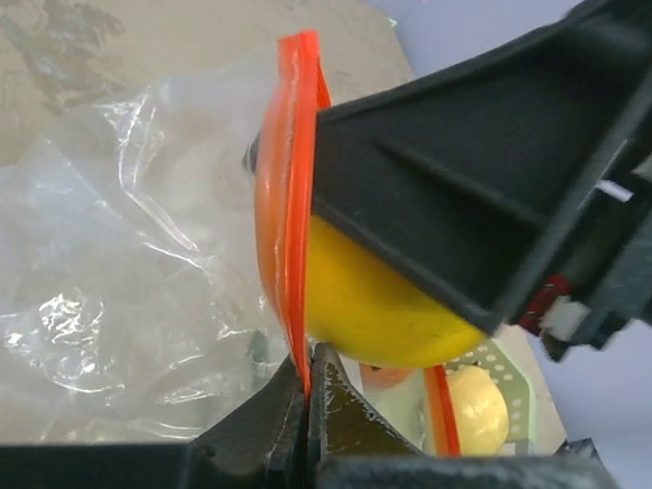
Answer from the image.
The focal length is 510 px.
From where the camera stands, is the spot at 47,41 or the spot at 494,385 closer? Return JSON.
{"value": "spot at 47,41"}

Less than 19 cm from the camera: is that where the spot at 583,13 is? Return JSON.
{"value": true}

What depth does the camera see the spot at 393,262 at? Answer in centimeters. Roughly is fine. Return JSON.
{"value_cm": 11}

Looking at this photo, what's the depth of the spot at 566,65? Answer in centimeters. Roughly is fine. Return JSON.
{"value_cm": 10}

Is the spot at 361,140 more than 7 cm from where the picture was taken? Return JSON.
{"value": true}

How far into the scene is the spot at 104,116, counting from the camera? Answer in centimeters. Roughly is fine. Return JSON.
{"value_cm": 37}

